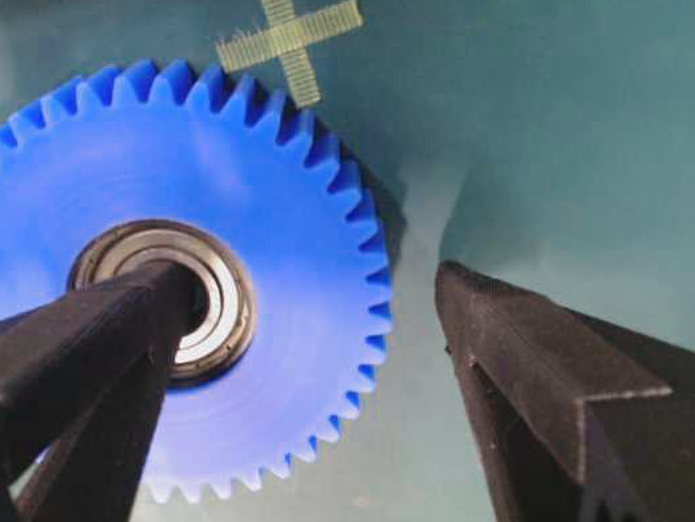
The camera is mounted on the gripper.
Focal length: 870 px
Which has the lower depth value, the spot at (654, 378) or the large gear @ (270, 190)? the spot at (654, 378)
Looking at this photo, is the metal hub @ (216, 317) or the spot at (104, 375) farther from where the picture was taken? Farther: the metal hub @ (216, 317)
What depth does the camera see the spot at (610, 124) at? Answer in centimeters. Somewhere near 16.6 centimeters.
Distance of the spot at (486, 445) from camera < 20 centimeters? Yes
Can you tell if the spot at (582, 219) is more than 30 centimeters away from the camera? No
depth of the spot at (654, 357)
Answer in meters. The spot at (654, 357) sits about 0.103 meters away.
